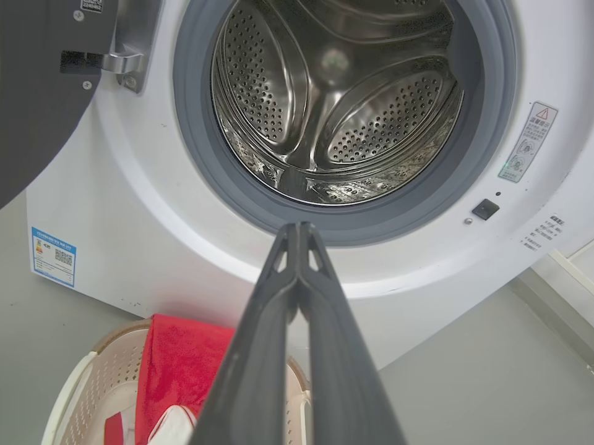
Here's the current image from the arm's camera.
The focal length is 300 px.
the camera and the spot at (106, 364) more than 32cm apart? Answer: Yes
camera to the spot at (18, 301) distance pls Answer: ~48.7cm
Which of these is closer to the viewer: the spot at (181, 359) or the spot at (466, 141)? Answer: The spot at (466, 141)
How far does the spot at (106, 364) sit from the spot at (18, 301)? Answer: ~22.6cm
